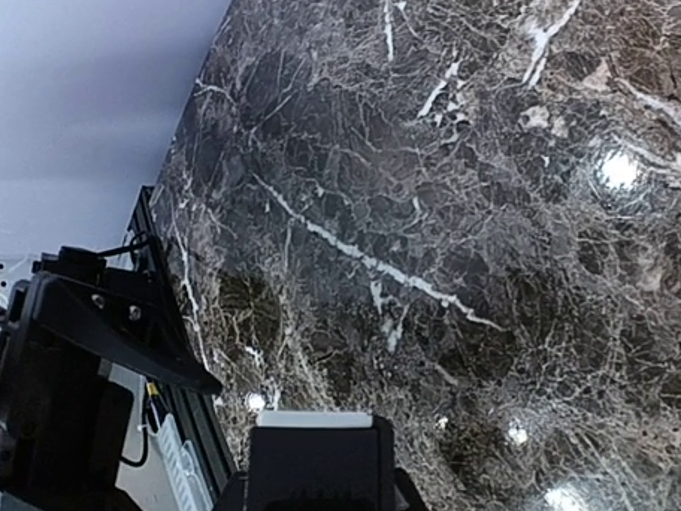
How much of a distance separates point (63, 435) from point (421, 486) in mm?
173

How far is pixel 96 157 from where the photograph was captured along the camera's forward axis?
2.152 feet

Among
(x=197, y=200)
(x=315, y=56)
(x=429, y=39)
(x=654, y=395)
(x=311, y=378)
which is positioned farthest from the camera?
(x=197, y=200)

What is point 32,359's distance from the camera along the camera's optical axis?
176 millimetres

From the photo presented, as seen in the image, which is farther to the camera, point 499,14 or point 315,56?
point 315,56

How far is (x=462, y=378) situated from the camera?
23.4 cm

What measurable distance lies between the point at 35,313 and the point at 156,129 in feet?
1.81

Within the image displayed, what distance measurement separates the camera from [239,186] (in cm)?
45.7

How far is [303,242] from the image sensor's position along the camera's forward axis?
0.36 m

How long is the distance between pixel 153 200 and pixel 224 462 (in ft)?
1.32

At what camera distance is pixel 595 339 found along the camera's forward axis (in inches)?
7.32

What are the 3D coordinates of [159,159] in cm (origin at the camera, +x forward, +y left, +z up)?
(70.2, 26.3, 13.9)

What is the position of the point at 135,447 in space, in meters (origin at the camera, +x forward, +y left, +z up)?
(0.578, 0.255, -0.244)

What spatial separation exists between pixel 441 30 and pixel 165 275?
1.421ft

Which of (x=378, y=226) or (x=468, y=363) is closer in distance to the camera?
(x=468, y=363)

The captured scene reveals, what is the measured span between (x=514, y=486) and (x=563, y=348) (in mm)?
64

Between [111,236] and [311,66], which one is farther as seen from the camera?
[111,236]

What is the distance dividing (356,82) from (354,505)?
31.0 cm

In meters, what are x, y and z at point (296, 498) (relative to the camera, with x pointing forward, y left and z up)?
(0.070, 0.006, -0.036)

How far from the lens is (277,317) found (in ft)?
1.21

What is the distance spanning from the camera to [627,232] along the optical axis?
0.18 metres

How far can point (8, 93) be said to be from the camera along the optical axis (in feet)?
1.79

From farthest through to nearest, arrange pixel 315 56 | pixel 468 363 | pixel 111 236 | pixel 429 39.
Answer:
1. pixel 111 236
2. pixel 315 56
3. pixel 429 39
4. pixel 468 363
